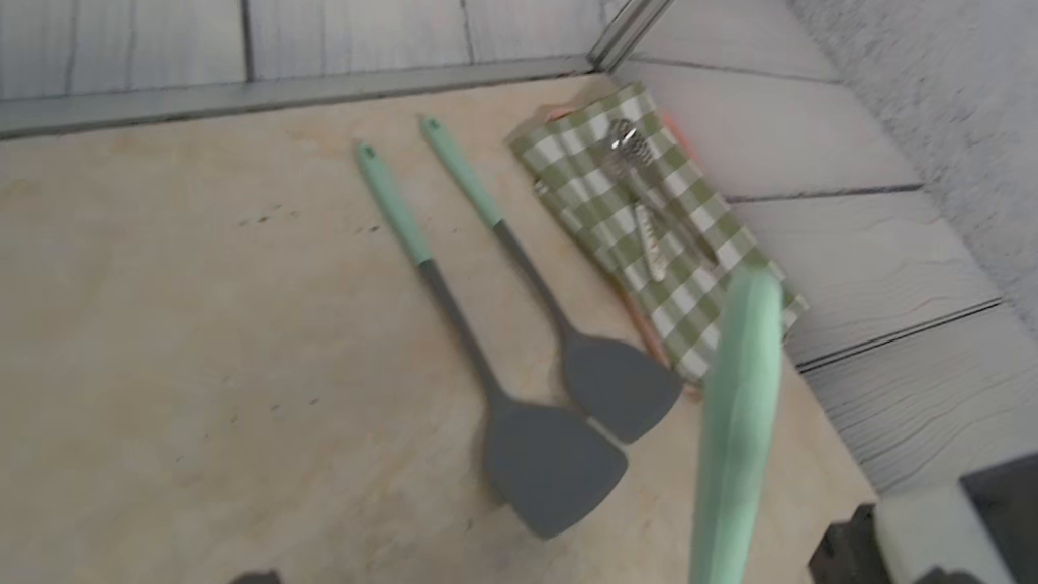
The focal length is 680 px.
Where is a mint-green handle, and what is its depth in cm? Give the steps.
Location: (442, 142)
Opposite edges: (424, 115), (496, 224)
Apparent span = sqrt((496 - 424)**2 + (224 - 115)**2) = 131 px
Real span ~ 11.5 cm
Distance from the camera = focal length * real span / apparent span = 680 * 11.5 / 131 = 59.7 cm
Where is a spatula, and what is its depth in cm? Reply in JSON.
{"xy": [556, 467], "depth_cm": 47.2}
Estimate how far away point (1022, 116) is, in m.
0.612
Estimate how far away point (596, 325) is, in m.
0.600
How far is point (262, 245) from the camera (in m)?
0.458
